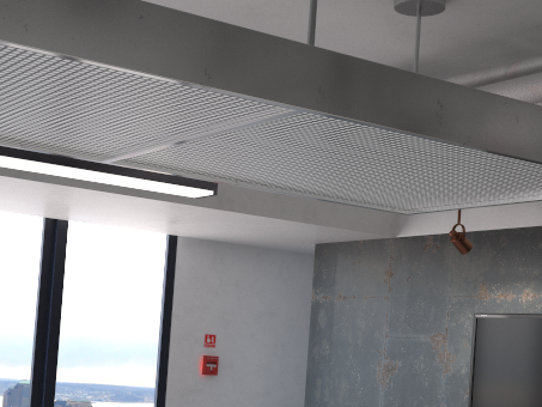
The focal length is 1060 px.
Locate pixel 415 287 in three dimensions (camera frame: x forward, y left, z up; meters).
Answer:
(7.97, -1.07, -0.63)

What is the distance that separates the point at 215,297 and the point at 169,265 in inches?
21.6

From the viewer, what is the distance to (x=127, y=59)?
2859 millimetres

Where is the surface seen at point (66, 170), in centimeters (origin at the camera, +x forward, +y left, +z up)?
(552, 107, 17)

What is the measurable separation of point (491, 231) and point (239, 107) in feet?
14.7

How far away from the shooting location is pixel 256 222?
7838 millimetres

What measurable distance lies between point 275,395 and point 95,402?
183cm

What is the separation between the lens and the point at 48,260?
339 inches

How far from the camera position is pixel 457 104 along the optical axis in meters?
3.56

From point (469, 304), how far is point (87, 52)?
518 cm

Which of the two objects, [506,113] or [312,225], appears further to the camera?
[312,225]

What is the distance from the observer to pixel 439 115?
3.51 m

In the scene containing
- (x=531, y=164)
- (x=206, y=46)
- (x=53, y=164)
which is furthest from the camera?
(x=53, y=164)

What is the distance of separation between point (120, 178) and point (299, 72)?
2.67m

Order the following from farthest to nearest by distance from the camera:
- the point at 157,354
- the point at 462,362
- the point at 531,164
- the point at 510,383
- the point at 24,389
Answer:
1. the point at 157,354
2. the point at 24,389
3. the point at 462,362
4. the point at 510,383
5. the point at 531,164

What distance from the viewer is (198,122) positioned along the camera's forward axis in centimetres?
355

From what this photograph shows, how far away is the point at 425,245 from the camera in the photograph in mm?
7952

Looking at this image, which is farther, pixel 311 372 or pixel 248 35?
pixel 311 372

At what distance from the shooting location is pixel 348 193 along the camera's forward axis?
4823 mm

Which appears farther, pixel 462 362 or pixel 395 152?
pixel 462 362

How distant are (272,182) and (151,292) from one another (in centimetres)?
464

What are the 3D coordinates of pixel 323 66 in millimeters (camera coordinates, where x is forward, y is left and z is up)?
(3246, -154, 406)

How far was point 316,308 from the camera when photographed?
889cm
